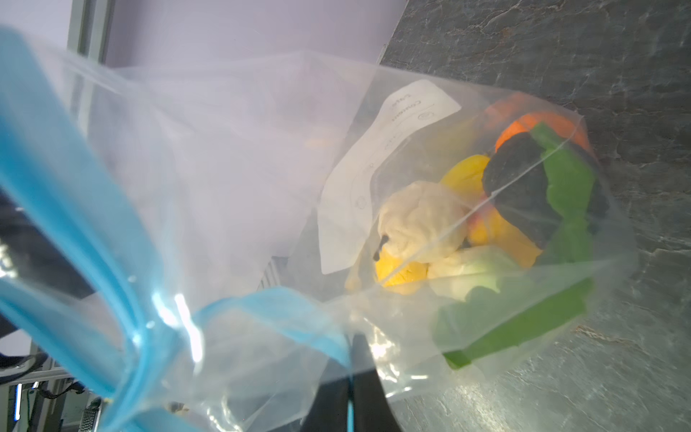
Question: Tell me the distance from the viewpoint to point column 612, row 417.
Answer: 6.6 in, roughly.

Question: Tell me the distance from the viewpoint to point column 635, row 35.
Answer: 7.7 in, roughly.

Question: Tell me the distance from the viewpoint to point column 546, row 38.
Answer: 9.6 in, roughly.

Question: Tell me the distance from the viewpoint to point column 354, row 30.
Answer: 18.6 in, roughly.

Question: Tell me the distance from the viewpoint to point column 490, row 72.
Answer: 11.1 in, roughly.

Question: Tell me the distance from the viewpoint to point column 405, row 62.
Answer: 15.7 in, roughly.

